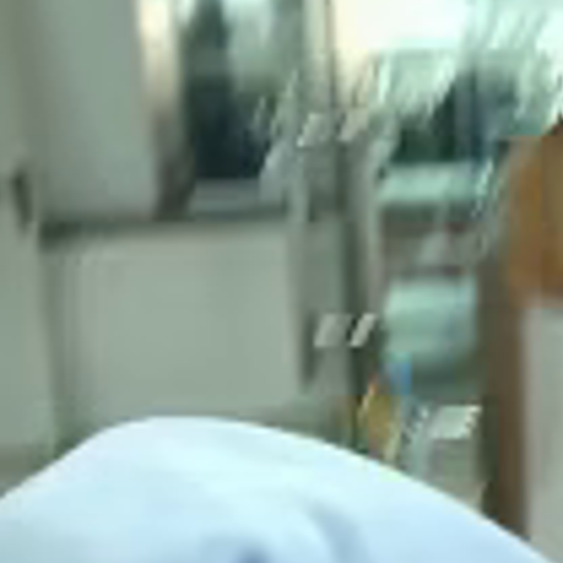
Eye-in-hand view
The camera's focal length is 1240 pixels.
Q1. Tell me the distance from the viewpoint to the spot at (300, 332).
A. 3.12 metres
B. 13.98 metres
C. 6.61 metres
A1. A

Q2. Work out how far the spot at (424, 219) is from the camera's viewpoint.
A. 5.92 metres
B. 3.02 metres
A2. B

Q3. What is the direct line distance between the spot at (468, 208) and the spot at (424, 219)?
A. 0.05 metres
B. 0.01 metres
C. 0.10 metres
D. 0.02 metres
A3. C

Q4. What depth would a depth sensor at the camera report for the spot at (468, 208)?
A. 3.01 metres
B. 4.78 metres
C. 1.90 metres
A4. A

